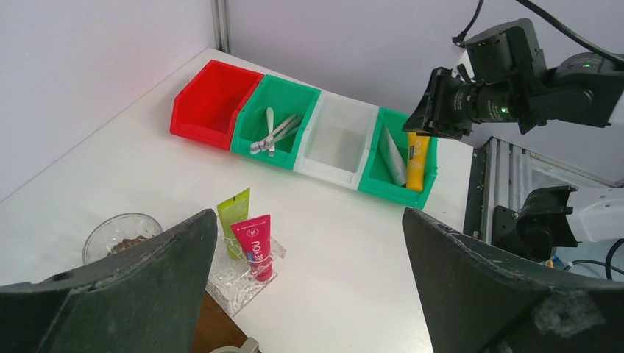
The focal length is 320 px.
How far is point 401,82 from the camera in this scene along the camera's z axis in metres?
0.749

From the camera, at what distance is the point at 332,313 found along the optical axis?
45.4 cm

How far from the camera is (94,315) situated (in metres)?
0.066

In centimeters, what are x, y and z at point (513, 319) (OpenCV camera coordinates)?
(4.4, 3.1, 6.8)

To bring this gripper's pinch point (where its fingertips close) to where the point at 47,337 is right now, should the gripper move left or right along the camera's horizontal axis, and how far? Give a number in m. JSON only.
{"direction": "left", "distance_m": 0.046}

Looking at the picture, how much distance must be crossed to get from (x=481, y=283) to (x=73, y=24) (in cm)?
63.1

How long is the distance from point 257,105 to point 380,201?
0.307m

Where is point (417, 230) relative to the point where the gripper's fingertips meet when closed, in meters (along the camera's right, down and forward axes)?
(0.044, 0.004, -0.020)

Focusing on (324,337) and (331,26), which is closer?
(324,337)

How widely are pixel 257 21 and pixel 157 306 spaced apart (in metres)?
0.816

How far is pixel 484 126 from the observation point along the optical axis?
2.434ft

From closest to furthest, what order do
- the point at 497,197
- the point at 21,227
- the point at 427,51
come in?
1. the point at 21,227
2. the point at 497,197
3. the point at 427,51

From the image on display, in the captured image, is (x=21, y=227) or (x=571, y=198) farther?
(x=21, y=227)

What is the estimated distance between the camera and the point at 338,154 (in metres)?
0.647

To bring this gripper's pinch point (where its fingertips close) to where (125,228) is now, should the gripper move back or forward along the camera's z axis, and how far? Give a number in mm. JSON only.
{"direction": "forward", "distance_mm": 236}

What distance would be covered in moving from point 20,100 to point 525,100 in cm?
68.3

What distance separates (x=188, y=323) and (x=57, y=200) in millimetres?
534

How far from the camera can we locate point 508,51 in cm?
36.5

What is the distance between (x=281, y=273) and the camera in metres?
0.480

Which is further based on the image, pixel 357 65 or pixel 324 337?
pixel 357 65

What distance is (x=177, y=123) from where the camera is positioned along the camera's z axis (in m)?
0.585

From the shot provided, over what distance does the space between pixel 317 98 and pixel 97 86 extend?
401 mm

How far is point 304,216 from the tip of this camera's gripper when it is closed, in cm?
40.1

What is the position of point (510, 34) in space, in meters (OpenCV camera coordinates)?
(0.225, -0.164, 0.359)

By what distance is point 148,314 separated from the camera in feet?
0.284

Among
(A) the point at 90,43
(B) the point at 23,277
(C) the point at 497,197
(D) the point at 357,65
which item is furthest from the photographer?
(D) the point at 357,65

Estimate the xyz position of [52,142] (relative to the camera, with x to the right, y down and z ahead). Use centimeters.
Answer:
(-43.7, -5.9, 52.4)
